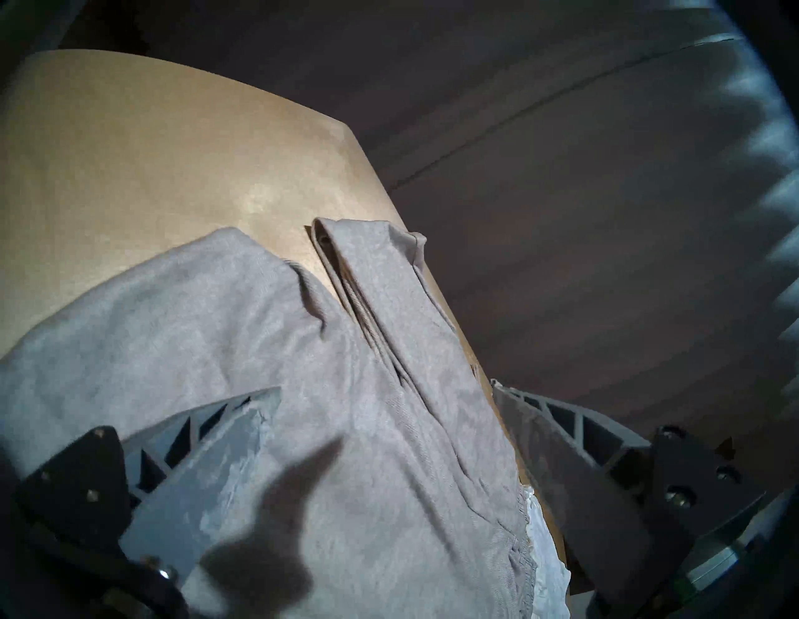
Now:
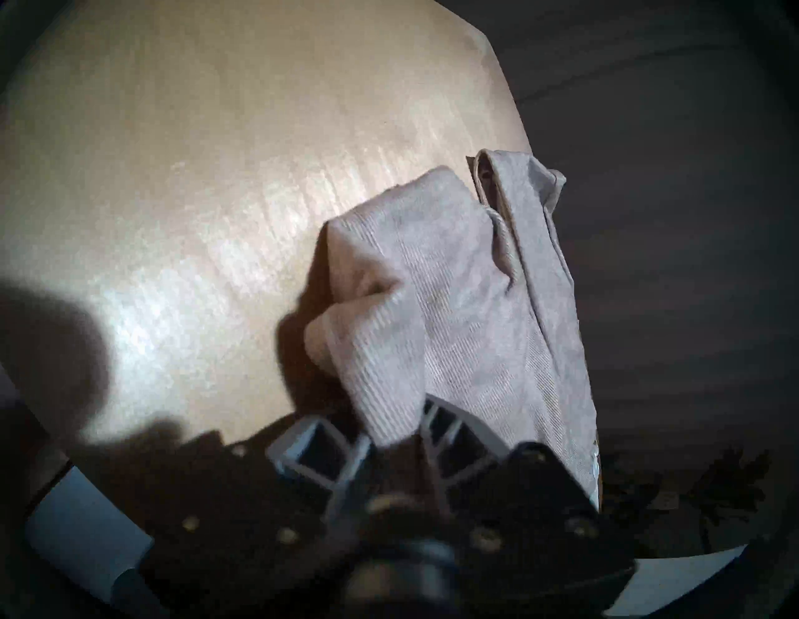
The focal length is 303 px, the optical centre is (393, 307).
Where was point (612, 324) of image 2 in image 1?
[527, 365]
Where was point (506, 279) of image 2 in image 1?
[317, 322]
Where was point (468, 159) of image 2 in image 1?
[306, 227]
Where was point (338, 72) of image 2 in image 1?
[146, 164]
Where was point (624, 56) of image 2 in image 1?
[490, 124]
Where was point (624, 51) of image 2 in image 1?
[489, 119]
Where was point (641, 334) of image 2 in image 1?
[556, 368]
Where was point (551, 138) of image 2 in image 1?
[435, 209]
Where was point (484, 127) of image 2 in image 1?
[331, 201]
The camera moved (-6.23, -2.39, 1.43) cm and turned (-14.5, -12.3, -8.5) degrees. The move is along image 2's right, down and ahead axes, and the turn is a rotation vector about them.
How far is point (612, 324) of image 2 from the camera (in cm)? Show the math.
In image 1: (527, 365)
Lens distortion: too large to triangulate
Estimated depth: about 105.9 cm
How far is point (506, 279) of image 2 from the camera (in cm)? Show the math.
In image 1: (317, 322)
Lens distortion: small
Corrected for the turn = (317, 322) rotated by (14.5, 12.3, 8.5) degrees = (387, 239)
Parallax in x = 387 - 506 = -119 px
Pixels from centre = 387 - 393 = -6 px
Depth = (focal length * move right - pixels from centre * move ahead) / parallax = (303 * (-6.23) - (-6) * 1.43) / (-119) = (-1887.69 - (-8.58)) / (-119) = -1879.11 / (-119) = 15.8 cm
